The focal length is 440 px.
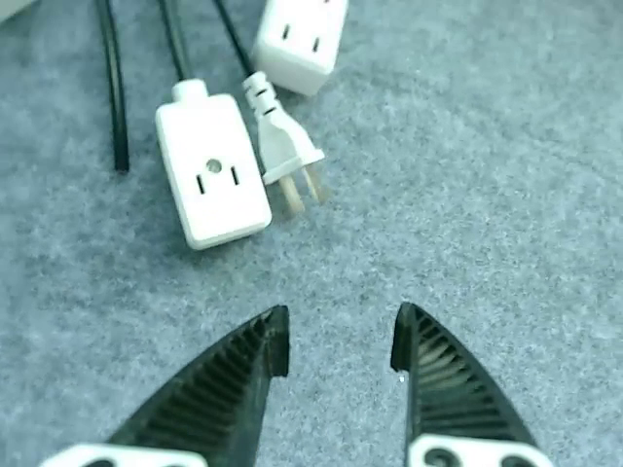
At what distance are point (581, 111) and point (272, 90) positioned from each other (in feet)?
0.55

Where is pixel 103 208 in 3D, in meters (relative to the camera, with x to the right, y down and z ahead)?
(-0.079, -0.009, 0.158)

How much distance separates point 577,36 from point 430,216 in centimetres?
13.2

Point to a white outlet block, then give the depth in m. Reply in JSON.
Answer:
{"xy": [212, 175], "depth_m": 0.151}

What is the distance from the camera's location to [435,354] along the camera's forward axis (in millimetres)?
105

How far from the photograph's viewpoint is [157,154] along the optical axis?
165 mm

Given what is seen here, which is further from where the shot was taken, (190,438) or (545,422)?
(545,422)

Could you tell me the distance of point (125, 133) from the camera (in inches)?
6.27

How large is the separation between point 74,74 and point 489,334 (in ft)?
0.66

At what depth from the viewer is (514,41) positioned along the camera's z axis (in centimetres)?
21.9

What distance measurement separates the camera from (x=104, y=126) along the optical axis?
160 mm

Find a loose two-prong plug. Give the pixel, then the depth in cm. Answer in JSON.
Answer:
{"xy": [287, 157], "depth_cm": 16.3}

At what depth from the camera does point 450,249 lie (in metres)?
0.20

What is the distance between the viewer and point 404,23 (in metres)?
0.20

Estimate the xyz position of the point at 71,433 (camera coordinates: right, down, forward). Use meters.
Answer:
(-0.086, 0.068, 0.149)

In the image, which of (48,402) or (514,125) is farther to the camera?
(514,125)

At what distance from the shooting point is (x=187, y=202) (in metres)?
0.15

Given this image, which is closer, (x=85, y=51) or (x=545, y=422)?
(x=85, y=51)

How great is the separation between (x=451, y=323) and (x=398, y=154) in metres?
0.08
